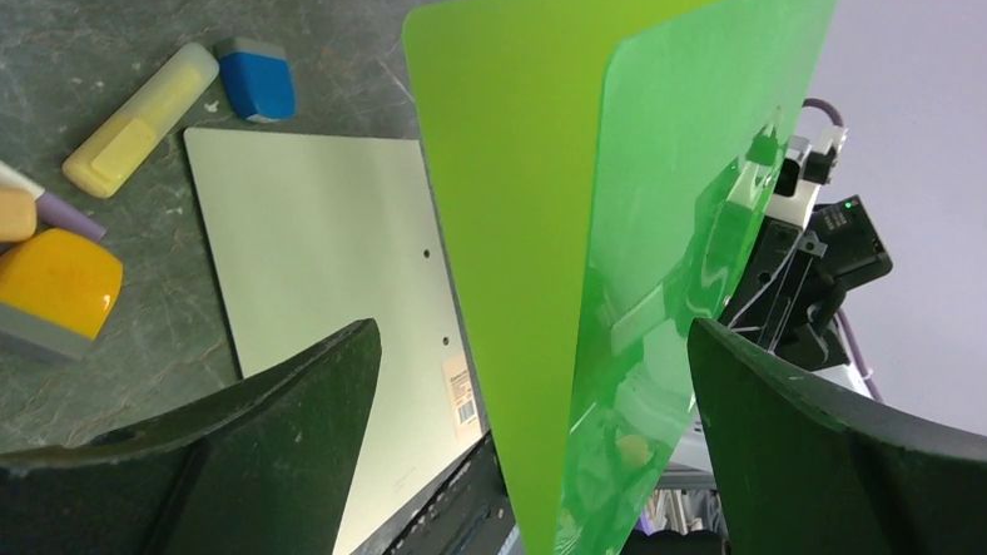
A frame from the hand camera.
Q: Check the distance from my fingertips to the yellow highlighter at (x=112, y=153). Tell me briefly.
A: About 25.8 cm straight-line.
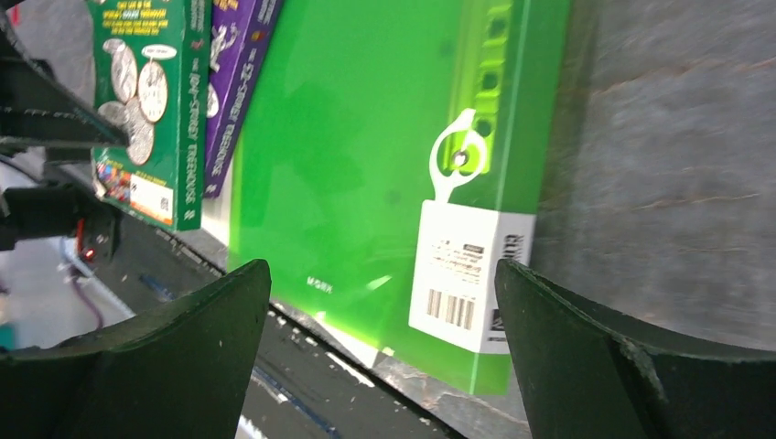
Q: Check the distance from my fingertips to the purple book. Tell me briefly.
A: About 22.3 cm straight-line.
